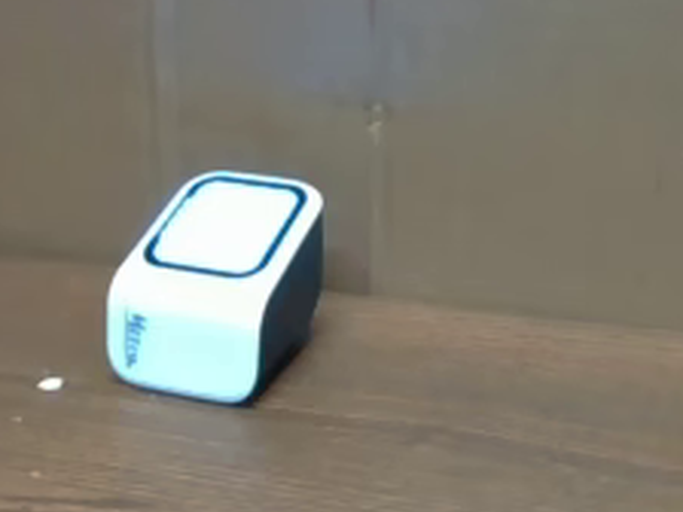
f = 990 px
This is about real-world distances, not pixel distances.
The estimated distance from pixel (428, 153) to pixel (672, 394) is 207 mm.
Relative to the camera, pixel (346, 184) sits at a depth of 639 mm.
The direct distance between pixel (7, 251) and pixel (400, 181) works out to 306 mm.
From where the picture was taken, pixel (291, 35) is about 619 mm away.
